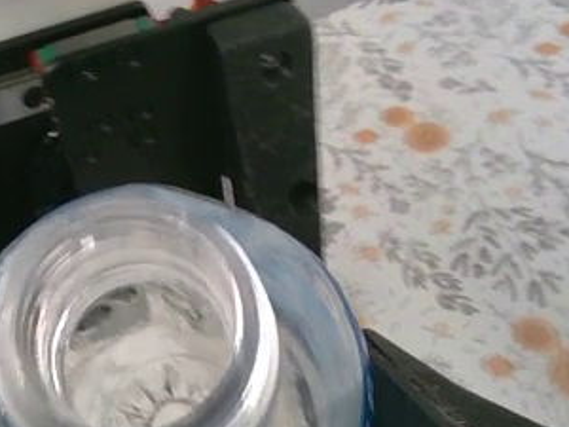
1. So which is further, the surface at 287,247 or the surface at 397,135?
The surface at 397,135
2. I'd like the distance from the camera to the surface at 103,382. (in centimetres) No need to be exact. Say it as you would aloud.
Eleven centimetres
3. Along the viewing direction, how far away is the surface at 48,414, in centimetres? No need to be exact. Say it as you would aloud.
Ten centimetres
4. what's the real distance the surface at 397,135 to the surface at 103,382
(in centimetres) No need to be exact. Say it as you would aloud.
Sixty-three centimetres
